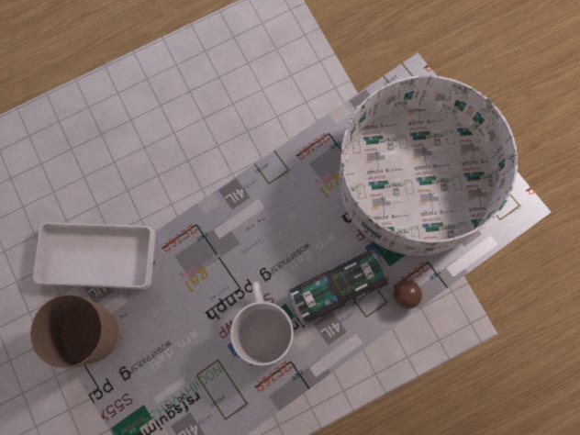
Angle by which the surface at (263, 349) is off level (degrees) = 0°
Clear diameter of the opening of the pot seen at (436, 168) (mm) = 221 millimeters
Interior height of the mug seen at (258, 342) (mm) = 67 millimeters
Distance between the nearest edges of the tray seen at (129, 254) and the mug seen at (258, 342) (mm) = 141 millimeters
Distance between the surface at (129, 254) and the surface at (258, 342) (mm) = 226 millimeters
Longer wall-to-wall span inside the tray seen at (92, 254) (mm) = 158 millimeters
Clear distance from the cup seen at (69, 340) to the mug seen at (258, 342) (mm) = 162 millimeters
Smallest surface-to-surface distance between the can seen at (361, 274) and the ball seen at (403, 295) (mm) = 11 millimeters
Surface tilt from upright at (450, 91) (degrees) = 0°
